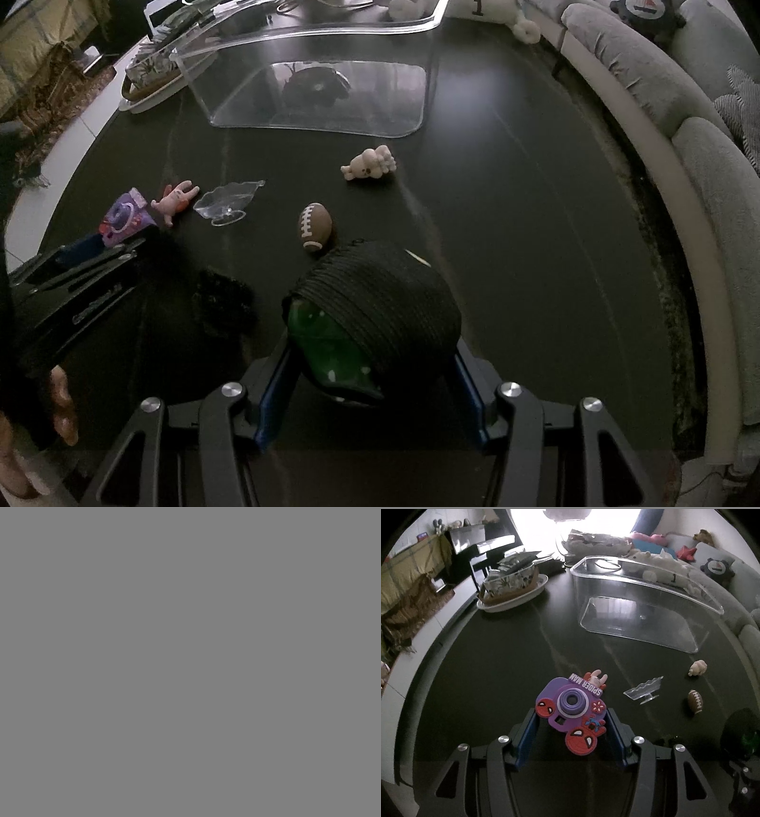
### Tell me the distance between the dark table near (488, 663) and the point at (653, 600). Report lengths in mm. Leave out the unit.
254

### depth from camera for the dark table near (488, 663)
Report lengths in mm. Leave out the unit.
206

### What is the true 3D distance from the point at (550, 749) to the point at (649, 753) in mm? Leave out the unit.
100

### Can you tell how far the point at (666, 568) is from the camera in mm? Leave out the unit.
318

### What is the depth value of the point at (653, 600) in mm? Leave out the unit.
144

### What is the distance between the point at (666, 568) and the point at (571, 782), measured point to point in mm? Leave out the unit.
601

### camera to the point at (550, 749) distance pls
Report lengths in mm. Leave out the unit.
132

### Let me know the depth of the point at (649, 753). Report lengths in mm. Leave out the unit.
62

